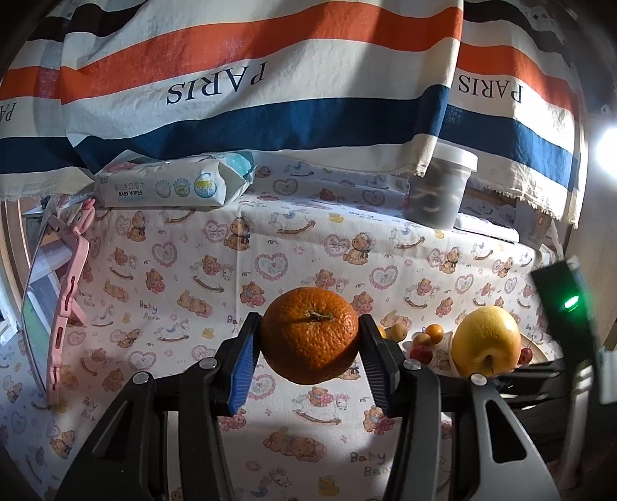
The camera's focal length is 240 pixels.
Which has more distance from the camera: the point at <191, 327> or the point at <159, 360>? the point at <191, 327>
What's the camera's distance to the point at <162, 77>? Measure in centimeters. No need to be exact. around 18 cm
am i right that the point at <479, 277> is further from camera than the point at <241, 209> yes
